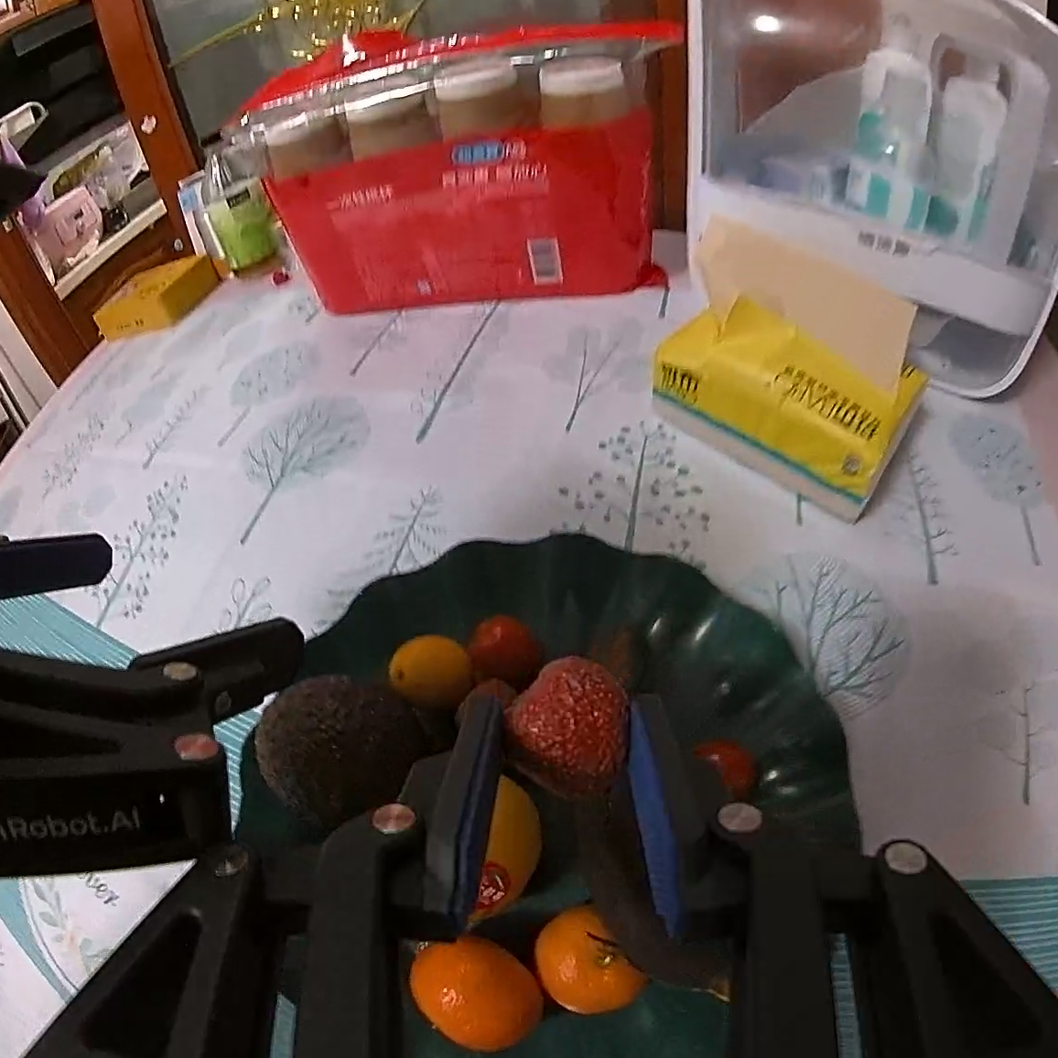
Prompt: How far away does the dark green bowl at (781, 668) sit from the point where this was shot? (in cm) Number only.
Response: 20

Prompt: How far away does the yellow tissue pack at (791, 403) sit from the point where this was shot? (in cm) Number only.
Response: 24

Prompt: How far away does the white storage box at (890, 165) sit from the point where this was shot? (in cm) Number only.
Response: 23

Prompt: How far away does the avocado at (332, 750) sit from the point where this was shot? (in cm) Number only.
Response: 16

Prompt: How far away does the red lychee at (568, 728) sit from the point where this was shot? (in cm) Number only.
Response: 11

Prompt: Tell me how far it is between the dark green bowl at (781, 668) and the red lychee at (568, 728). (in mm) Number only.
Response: 118

